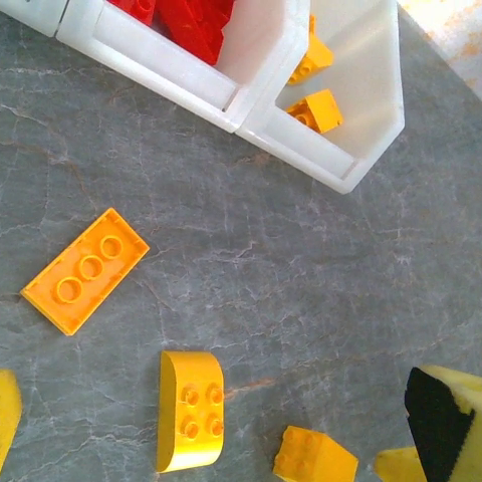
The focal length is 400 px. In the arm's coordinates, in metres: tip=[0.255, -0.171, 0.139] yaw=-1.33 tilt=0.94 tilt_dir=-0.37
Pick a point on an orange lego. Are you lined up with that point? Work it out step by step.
Orange lego: at (70, 288)
Where the gripper would land, going straight down: (51, 371)
Gap right in the picture ≈ 0.003 m
Gap up in the picture ≈ 0.041 m
Picture right, in the arm's axes = (cos(yaw), sin(yaw)) = (cos(-1.33), sin(-1.33)) = (0.238, -0.971)
Picture up, in the arm's axes = (-sin(yaw), cos(yaw)) = (0.971, 0.238)
Move = gap right × picture right + gap up × picture up = 0.003 × (0.238, -0.971) + 0.041 × (0.971, 0.238) = (0.041, 0.007) m
Goal = tip + move = (0.255, -0.171) + (0.041, 0.007) = (0.296, -0.164) m
Length of the move = √(0.041² + 0.007²) = 0.042 m
Lined up (within 0.02 m)? 0.042 ≥ 0.02, so no
